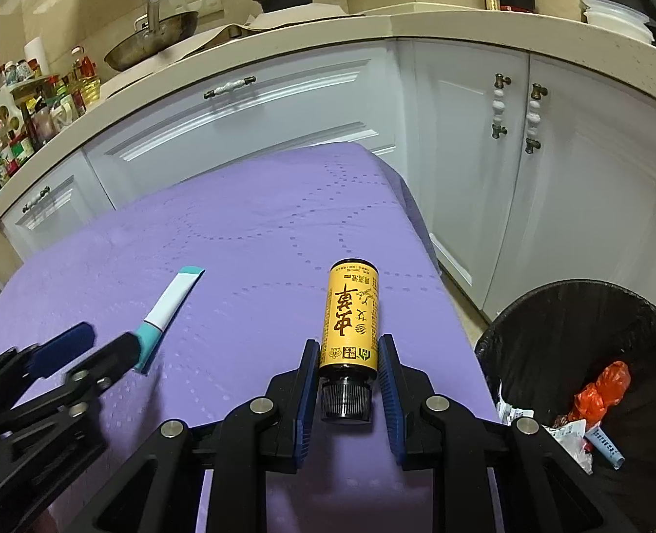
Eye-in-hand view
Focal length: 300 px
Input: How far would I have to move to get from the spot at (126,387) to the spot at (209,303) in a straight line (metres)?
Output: Around 0.081 metres.
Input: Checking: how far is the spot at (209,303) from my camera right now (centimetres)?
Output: About 18.3 centimetres.
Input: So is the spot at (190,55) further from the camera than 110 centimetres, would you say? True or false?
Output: false
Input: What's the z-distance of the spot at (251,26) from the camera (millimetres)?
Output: Approximately 500 millimetres.
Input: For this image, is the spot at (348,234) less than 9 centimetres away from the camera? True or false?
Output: false
